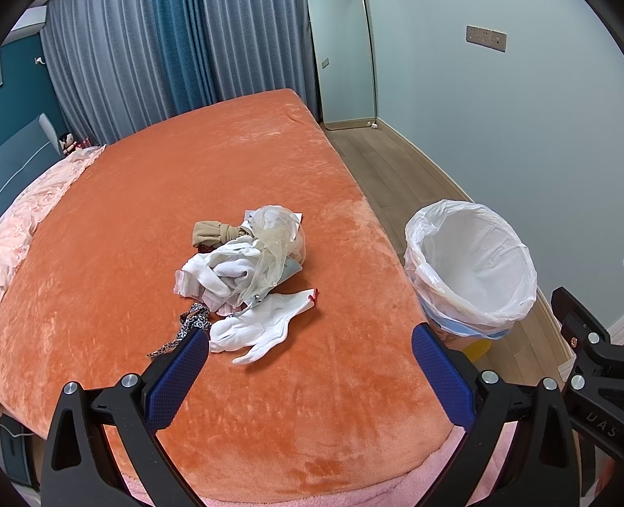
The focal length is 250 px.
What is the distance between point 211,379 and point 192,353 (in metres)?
0.235

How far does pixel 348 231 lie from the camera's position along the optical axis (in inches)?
17.05

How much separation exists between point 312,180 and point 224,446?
0.526m

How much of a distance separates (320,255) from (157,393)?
34.8 cm

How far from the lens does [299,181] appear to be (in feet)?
1.819

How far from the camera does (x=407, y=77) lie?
1293 mm

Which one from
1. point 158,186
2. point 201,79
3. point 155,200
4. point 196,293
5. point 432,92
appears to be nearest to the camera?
point 196,293

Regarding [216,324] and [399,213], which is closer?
[216,324]

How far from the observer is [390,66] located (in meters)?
1.429

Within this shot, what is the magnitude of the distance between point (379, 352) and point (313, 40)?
2.147 meters

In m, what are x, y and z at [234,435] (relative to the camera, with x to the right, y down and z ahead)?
(-0.090, 0.213, 0.225)

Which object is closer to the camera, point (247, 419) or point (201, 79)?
point (247, 419)

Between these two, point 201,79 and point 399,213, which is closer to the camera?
point 399,213

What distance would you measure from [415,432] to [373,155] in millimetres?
1672

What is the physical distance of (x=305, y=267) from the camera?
38.7 centimetres

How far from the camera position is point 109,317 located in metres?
0.345

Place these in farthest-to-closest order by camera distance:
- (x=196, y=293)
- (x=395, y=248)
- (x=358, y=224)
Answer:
1. (x=395, y=248)
2. (x=358, y=224)
3. (x=196, y=293)

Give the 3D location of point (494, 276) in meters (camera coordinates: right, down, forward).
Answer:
(0.384, 0.047, 0.420)

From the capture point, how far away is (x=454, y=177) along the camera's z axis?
4.019 feet

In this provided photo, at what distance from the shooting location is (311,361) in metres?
0.286

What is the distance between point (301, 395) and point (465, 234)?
434 mm

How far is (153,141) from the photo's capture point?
0.999m

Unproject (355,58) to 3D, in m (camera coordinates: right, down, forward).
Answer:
(0.372, -1.638, 1.597)
